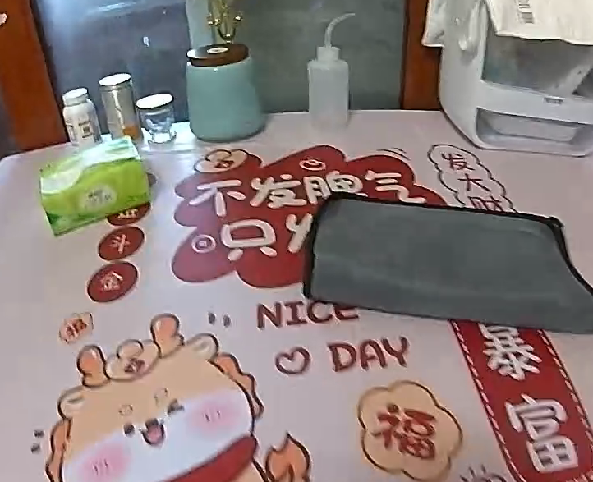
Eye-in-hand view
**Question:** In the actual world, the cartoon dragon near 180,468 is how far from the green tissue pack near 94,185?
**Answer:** Roughly 37.4 cm

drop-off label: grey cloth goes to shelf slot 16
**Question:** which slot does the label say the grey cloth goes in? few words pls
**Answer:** Shelf slot 16

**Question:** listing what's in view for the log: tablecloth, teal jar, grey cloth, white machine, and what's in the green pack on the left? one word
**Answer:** Tissues

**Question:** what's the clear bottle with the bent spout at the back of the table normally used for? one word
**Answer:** Dispensing

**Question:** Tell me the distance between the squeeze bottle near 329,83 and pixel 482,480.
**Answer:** Roughly 60.3 cm

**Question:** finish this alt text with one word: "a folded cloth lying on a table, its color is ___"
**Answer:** Grey

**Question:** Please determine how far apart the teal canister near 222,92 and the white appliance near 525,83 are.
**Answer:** Roughly 44.1 cm

